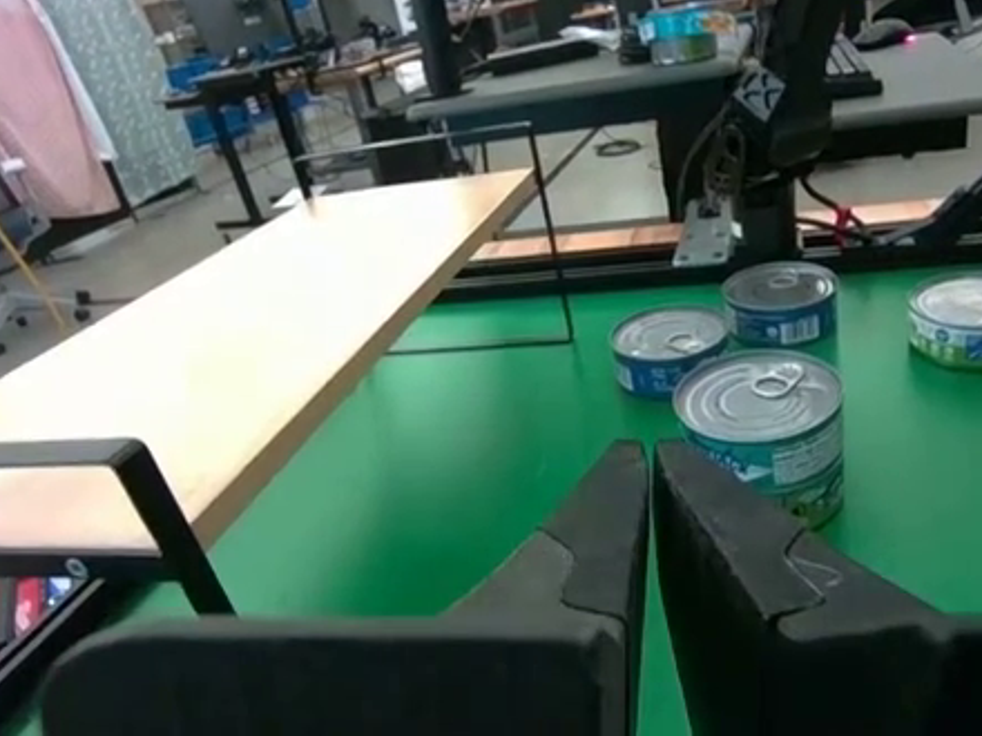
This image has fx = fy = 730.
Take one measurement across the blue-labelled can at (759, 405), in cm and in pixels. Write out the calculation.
Physical size: about 9.3 cm
Edges: (701, 363), (842, 464)
Size in the image = sqrt((842 - 701)^2 + (464 - 363)^2) = 173 px
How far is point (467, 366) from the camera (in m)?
0.60
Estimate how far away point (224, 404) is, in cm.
27.8
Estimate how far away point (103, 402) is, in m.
0.30
